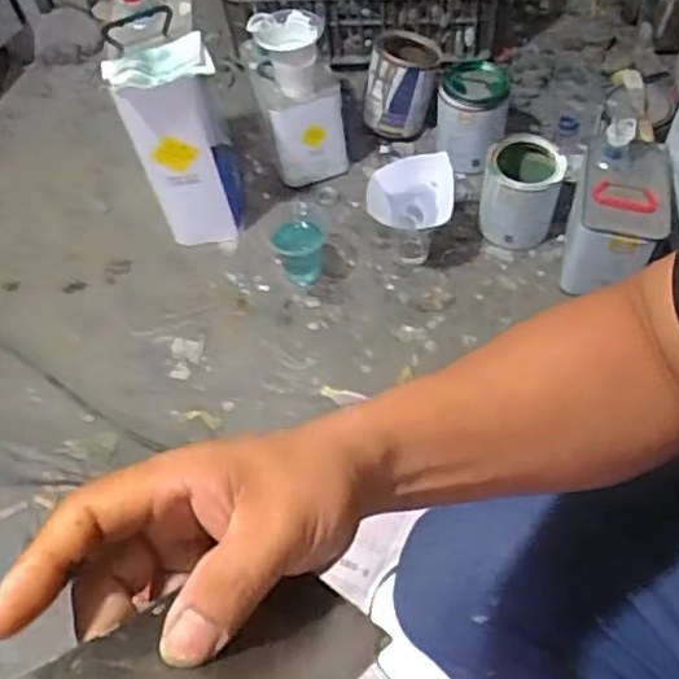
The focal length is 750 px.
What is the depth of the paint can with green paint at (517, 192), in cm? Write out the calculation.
Endpoints: (522, 134), (522, 250)
True span ~ 16.7 cm
Span in the image = 250 - 134 = 116 px
Distance from the camera = focal length * true span / span in the image = 750 * 16.7 / 116 = 108.0 cm
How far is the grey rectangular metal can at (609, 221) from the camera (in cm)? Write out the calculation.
Endpoints: (610, 127), (568, 295)
True span ~ 23.8 cm
Span in the image = sqrt((610 - 568)**2 + (295 - 127)**2) = 173 px
Distance from the camera = focal length * true span / span in the image = 750 * 23.8 / 173 = 103.2 cm
